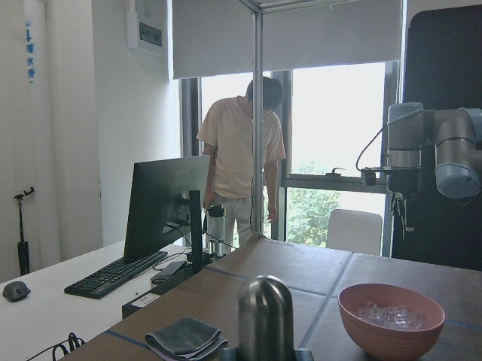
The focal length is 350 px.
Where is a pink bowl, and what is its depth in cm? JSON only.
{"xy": [387, 344], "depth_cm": 61.3}
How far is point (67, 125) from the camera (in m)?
2.341
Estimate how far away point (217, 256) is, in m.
1.397
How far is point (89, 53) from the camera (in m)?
2.198
